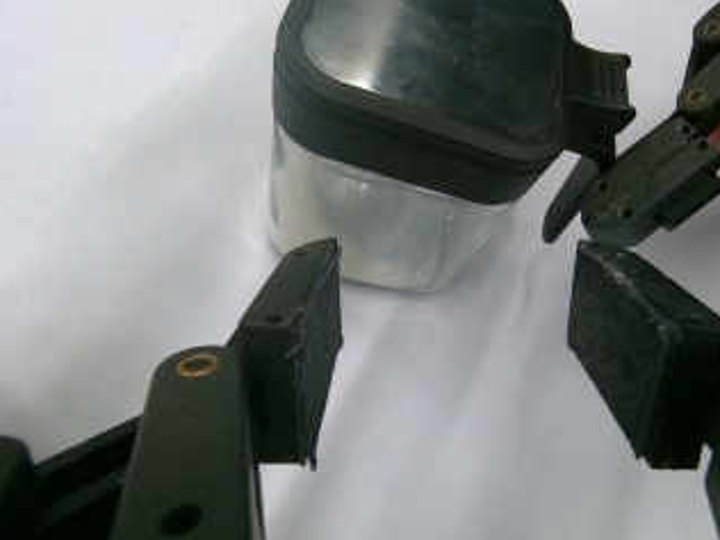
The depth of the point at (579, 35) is 10.9 inches.
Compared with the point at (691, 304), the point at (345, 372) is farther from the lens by 4.0 inches.
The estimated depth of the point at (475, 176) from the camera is 4.7 inches.
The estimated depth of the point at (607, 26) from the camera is 11.2 inches.
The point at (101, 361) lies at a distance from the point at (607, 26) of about 12.3 inches.
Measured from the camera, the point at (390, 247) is 6.2 inches away.
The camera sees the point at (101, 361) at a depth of 6.3 inches.
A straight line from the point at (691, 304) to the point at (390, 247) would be 3.8 inches long.
